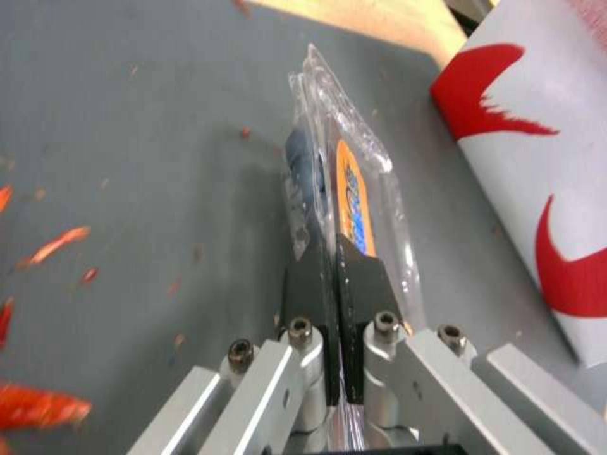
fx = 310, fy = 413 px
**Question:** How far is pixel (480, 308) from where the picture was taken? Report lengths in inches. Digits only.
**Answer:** 10.6

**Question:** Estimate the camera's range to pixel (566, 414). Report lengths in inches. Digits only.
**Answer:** 2.5

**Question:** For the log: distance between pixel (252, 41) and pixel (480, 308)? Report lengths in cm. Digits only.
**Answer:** 26.5

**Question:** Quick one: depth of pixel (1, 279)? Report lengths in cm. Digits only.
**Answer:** 11.8

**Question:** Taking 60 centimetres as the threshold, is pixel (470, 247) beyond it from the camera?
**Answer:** No.

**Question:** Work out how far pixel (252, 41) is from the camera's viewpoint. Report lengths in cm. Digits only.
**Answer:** 26.5

